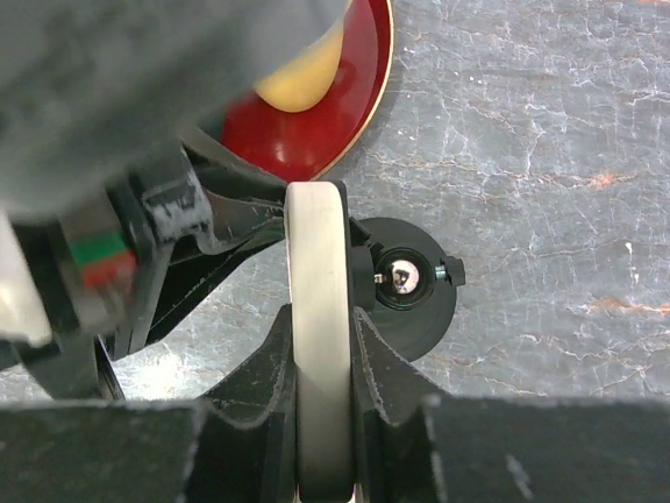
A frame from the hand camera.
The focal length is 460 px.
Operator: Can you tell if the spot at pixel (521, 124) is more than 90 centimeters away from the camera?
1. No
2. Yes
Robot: 1. No
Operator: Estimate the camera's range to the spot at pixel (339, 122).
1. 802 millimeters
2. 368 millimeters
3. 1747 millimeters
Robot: 2. 368 millimeters
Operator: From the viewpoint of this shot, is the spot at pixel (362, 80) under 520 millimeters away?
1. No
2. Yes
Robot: 2. Yes
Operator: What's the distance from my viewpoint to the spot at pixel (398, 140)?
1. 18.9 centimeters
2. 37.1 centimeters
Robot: 2. 37.1 centimeters
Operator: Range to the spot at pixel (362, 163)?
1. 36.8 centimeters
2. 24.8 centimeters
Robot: 1. 36.8 centimeters
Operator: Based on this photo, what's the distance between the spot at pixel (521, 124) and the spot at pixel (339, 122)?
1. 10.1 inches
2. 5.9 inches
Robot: 2. 5.9 inches
